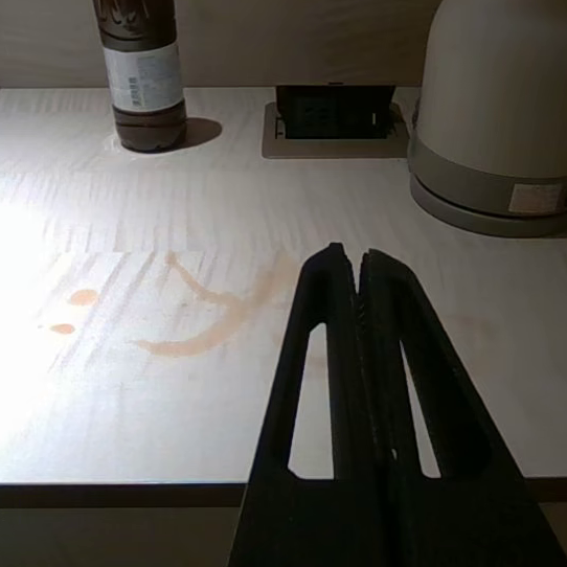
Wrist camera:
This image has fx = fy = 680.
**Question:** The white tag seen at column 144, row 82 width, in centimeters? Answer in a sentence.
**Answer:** To fit around the white tag seen at column 144, row 82, the fingers should spread 6.0 cm.

